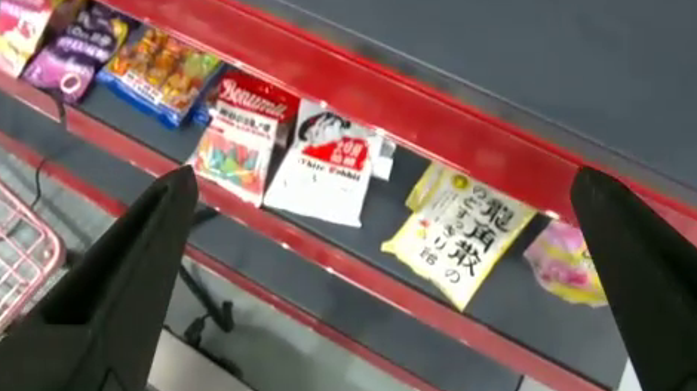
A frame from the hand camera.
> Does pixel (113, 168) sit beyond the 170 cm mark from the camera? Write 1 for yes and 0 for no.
0
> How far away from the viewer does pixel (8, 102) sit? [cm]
123 cm.
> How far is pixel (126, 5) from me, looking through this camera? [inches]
13 in.
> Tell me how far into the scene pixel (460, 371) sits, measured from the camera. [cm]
98 cm.
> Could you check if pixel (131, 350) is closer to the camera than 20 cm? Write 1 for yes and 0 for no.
1
